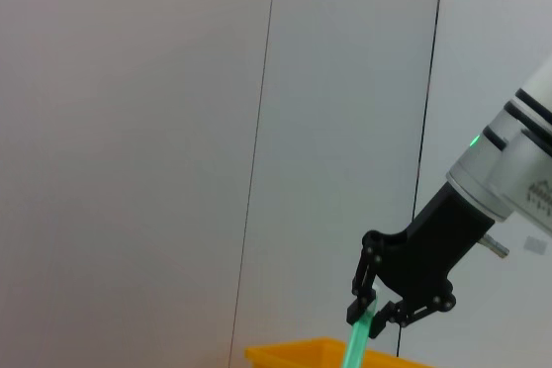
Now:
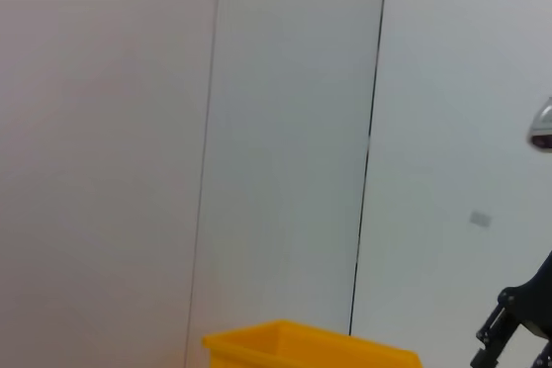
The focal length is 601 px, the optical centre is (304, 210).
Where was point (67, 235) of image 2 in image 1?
[119, 237]
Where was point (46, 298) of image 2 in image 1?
[96, 297]
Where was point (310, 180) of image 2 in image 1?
[359, 200]
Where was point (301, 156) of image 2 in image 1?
[351, 176]
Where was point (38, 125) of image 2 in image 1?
[96, 128]
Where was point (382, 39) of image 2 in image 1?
[437, 63]
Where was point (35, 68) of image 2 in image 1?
[96, 73]
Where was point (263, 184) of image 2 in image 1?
[312, 201]
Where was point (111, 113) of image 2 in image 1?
[166, 121]
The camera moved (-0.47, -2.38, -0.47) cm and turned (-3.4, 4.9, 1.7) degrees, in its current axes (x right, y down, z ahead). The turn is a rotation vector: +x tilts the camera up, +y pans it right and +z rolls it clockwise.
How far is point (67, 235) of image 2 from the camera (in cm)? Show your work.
Same point in image 1: (119, 237)
Lens distortion: small
Corrected for the turn = (119, 237) rotated by (3.4, -4.9, -1.7) degrees = (62, 208)
Shift in y = 208 − 235 = -27 px
Pixels from centre = 208 − 210 = -2 px
Depth = (focal length × move down − pixels from centre × move ahead) ÷ shift = (601 × (-2.38) − (-2) × (-0.47)) ÷ (-27) = (-1430.38 − 0.94) ÷ (-27) = -1431.32 ÷ (-27) = 53.0 cm
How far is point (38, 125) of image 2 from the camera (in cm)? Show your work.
Same point in image 1: (96, 128)
Lens distortion: small
Corrected for the turn = (96, 128) rotated by (3.4, -4.9, -1.7) degrees = (31, 95)
Shift in y = 95 − 125 = -30 px
Pixels from centre = 95 − 210 = -115 px
Depth = (focal length × move down − pixels from centre × move ahead) ÷ shift = (601 × (-2.38) − (-115) × (-0.47)) ÷ (-30) = (-1430.38 − 54.05) ÷ (-30) = -1484.43 ÷ (-30) = 49.5 cm
